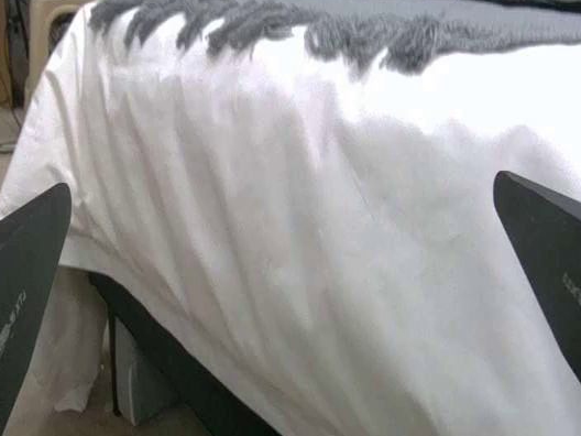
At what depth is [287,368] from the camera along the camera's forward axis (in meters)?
0.36

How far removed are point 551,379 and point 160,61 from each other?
1.130 feet

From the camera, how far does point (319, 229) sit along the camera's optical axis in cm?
32.1

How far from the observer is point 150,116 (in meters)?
0.46

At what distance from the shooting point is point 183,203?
428 millimetres

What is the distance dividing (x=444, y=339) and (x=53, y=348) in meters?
0.70

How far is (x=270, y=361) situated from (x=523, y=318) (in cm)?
17.7

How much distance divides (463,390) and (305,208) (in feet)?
0.39

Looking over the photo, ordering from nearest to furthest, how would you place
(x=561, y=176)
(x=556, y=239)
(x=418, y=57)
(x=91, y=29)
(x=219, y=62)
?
(x=556, y=239), (x=561, y=176), (x=418, y=57), (x=219, y=62), (x=91, y=29)

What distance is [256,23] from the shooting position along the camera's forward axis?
394 mm

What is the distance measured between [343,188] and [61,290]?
0.59 metres

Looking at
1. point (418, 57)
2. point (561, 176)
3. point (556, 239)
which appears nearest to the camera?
point (556, 239)

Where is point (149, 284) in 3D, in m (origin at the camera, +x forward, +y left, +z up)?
(0.525, 0.143, -0.050)

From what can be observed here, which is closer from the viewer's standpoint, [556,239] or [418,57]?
[556,239]

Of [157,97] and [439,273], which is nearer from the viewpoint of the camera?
[439,273]

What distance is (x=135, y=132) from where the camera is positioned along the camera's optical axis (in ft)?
1.59

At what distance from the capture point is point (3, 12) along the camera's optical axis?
77.52 inches

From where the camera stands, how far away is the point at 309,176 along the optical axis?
0.33m

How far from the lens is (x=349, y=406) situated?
0.32 metres

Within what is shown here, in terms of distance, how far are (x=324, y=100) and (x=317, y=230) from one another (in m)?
0.06

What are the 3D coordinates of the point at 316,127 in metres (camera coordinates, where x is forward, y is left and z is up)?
(0.326, -0.014, 0.041)

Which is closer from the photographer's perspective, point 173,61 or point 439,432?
point 439,432

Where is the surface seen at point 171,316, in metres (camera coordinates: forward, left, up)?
(0.512, 0.117, -0.071)
